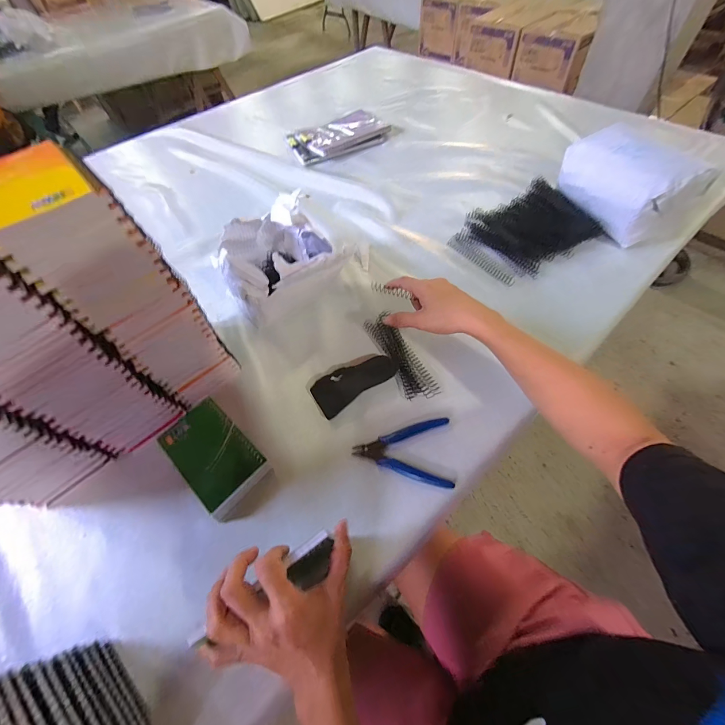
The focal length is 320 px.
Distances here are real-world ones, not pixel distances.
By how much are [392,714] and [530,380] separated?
1.428 feet

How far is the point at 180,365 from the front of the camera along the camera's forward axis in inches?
16.11

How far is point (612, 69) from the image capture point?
3.486 ft

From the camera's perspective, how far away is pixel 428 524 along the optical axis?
0.357 meters

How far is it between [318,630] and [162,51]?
2.512 metres

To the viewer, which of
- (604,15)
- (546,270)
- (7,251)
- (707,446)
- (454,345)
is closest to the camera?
(7,251)

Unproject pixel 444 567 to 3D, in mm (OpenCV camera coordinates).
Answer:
(117, 291, 454)

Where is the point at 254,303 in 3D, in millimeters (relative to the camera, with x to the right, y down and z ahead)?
(-158, -87, 469)

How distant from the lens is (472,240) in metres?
0.577

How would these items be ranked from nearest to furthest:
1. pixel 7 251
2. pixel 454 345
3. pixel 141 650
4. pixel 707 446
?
1. pixel 7 251
2. pixel 141 650
3. pixel 454 345
4. pixel 707 446

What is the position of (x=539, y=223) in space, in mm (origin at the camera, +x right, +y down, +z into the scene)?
(301, -236, 544)

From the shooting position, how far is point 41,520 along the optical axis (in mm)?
381

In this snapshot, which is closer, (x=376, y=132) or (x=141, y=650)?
(x=141, y=650)

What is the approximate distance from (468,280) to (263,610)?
0.522 metres

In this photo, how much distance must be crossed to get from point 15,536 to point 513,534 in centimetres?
117.4

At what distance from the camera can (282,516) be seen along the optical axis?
36.9 centimetres

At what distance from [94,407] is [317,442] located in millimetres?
253

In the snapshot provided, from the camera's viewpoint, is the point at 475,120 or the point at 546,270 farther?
the point at 475,120

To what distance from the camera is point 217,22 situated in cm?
166.9

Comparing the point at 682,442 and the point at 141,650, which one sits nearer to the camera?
the point at 141,650

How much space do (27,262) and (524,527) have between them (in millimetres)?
1277

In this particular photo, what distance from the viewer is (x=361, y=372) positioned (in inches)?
18.08

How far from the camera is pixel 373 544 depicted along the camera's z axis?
1.131 ft
